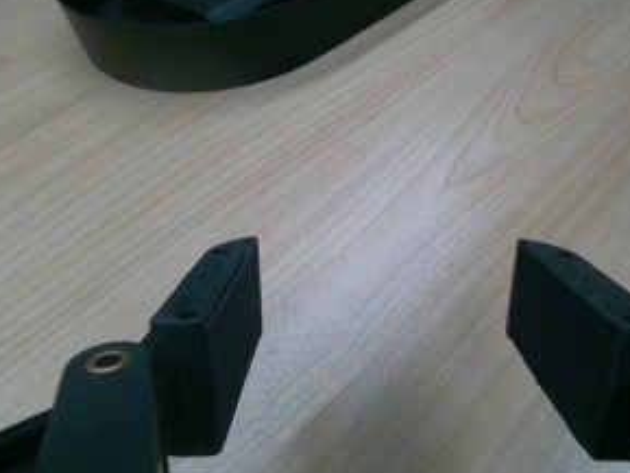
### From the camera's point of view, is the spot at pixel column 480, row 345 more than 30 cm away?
no

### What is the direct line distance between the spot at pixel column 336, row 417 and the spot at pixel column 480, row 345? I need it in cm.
approximately 4.5 cm

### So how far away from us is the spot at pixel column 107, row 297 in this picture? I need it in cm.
approximately 15.4 cm

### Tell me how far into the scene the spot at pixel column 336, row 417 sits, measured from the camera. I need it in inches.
approximately 4.8 in

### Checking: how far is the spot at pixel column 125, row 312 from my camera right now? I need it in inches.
approximately 5.9 in

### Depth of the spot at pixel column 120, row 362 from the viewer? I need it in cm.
approximately 6.8 cm

